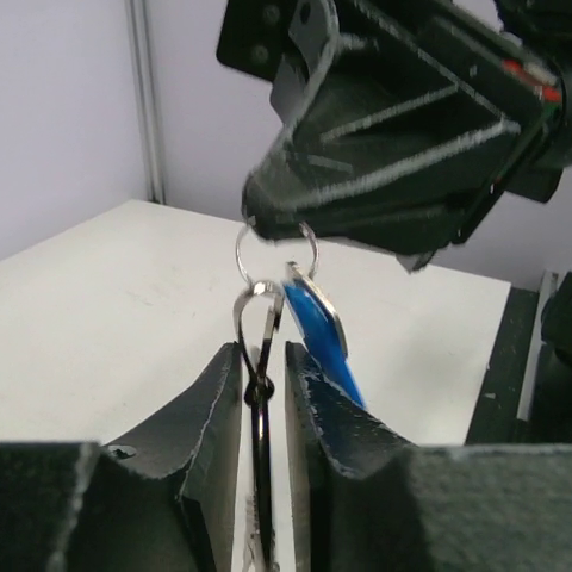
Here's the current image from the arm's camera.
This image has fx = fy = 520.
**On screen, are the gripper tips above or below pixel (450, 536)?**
Above

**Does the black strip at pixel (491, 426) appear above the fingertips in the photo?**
No

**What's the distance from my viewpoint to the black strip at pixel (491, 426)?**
Approximately 0.503 m

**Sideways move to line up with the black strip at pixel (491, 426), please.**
Right by 0.215 m

